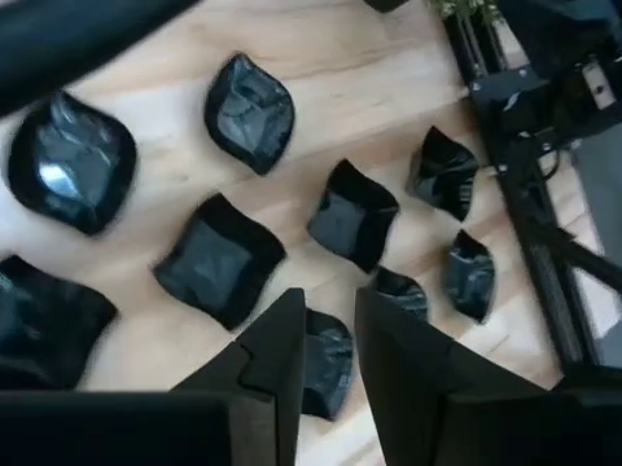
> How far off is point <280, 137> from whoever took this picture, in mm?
382 mm
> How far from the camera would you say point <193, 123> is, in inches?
14.5 in
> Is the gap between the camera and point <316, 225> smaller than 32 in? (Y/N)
Y
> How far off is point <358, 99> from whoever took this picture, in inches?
18.4 in
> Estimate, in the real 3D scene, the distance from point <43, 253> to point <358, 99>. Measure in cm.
34.1 cm
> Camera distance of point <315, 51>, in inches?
17.5 in
